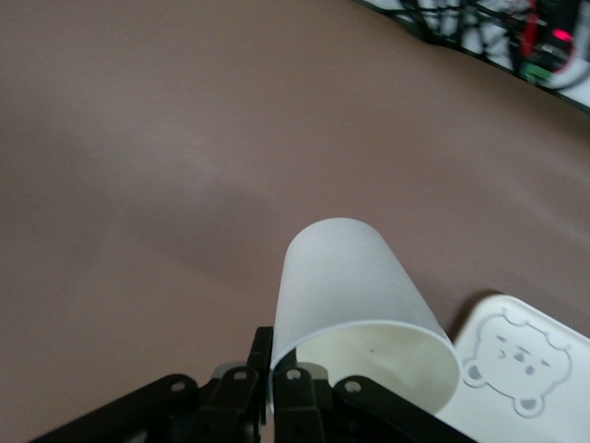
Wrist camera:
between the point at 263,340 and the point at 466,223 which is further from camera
The point at 466,223.
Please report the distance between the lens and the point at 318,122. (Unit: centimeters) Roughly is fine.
38 cm.
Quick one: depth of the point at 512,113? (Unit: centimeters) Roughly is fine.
37 cm.
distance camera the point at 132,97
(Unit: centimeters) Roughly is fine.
39 cm.
